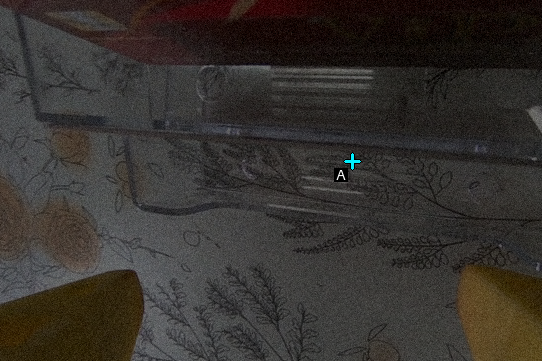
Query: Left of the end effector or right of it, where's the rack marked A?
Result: Right
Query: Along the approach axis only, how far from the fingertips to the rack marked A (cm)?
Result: 2 centimetres
